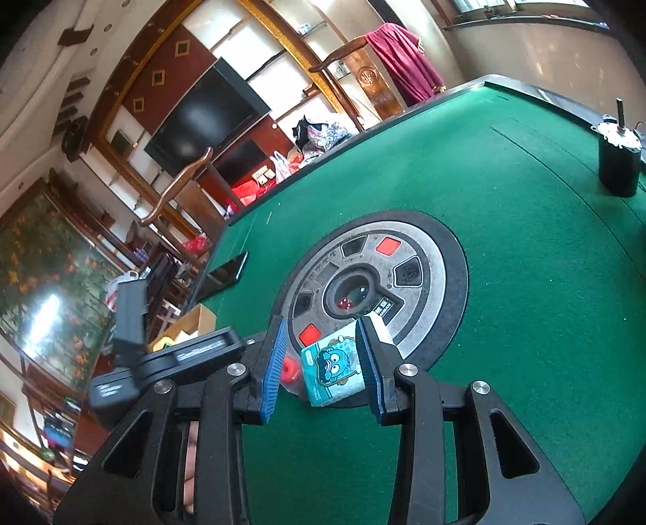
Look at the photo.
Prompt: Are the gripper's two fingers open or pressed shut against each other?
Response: The two fingers are open, with a gap between them.

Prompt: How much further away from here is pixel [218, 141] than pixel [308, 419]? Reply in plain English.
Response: It's 172.6cm deeper.

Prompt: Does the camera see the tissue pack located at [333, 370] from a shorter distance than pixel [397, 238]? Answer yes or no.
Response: Yes

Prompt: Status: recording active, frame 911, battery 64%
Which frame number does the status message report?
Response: Frame 911

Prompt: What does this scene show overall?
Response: A black two-fingered gripper reaches over a green-topped game table with a round grey and black panel in its middle, and a small packet with a blue cartoon character sits between the fingers. Around the table are wooden chairs, one with a magenta cloth over it. A wall-mounted television and a cluttered area are visible in the background.

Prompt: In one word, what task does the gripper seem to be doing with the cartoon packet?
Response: Grasping

